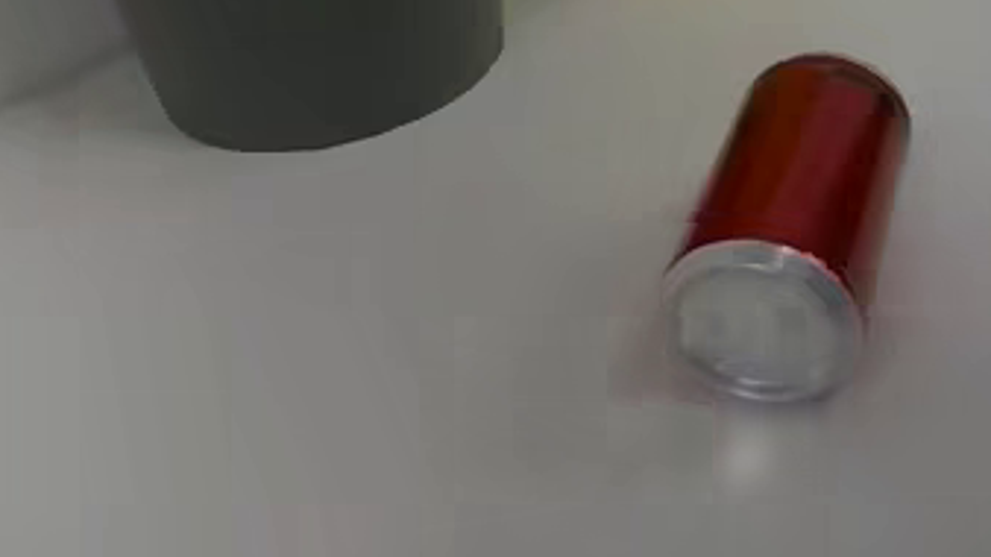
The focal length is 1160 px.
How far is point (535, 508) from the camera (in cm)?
29.2
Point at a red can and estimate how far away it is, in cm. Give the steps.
Location: (781, 262)
Edge pixels: (699, 205), (879, 246)
Size in the image = √((879 - 699)² + (246 - 205)²) = 185 px
Actual size ≈ 4.7 cm
Depth = focal length × actual size / size in the image = 1160 × 4.7 / 185 = 29.5 cm
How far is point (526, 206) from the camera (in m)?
0.41
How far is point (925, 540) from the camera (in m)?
0.26
